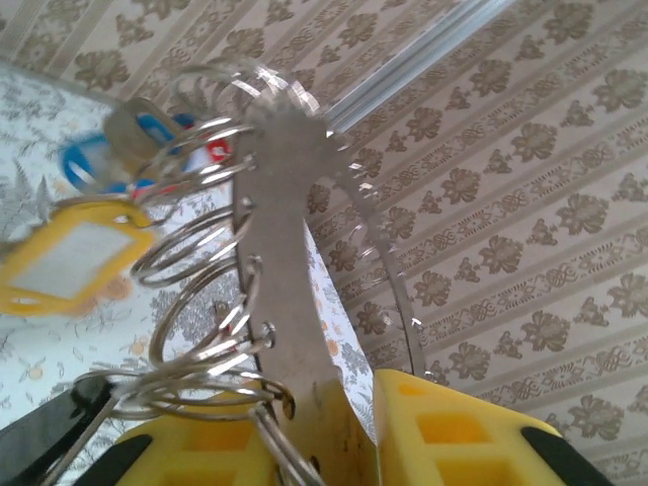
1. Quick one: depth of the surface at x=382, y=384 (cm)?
roughly 8.2 cm
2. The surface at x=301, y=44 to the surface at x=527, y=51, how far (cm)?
roughly 38.4 cm
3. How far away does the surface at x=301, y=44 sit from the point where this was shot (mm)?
roughly 626 mm
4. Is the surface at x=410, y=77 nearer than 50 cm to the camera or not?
no
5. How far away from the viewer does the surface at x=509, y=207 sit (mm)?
roughly 669 mm
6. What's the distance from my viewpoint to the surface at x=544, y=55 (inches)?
roughly 25.6 in
